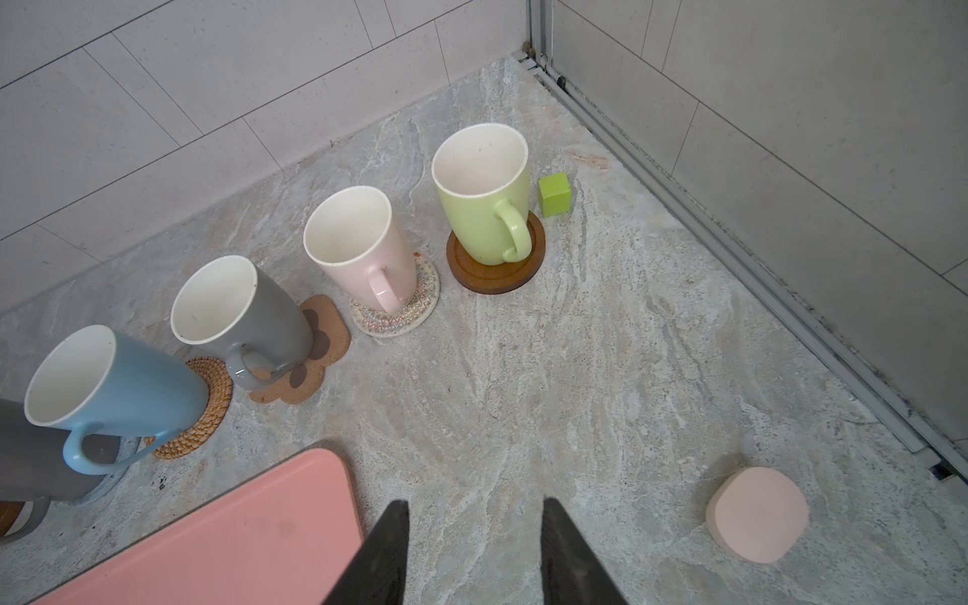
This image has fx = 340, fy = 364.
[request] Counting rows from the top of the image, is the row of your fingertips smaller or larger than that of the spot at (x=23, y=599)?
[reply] Smaller.
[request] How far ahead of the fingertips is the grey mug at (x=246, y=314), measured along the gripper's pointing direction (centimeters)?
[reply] 18.5 cm.
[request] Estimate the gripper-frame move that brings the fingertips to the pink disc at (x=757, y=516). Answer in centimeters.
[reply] Right 18.7 cm; down 11.6 cm; forward 8.3 cm.
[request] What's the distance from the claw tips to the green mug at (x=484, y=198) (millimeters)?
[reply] 226 mm.
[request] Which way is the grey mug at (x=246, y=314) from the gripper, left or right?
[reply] Left.
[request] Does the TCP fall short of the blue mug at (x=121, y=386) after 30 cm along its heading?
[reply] No.
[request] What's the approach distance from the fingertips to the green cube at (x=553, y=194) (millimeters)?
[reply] 315 mm.
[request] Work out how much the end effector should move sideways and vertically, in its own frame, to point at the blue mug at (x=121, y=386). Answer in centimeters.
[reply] Left 29.5 cm; down 8.5 cm.
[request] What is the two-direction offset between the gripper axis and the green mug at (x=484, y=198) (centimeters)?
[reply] Right 1.0 cm; up 4.9 cm.
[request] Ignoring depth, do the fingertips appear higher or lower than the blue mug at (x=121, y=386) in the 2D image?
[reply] Lower.
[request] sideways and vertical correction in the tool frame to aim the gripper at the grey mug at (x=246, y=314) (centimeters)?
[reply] Left 18.2 cm; down 3.1 cm.
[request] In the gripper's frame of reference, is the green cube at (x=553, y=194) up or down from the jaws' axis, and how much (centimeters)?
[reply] Up 3.9 cm.
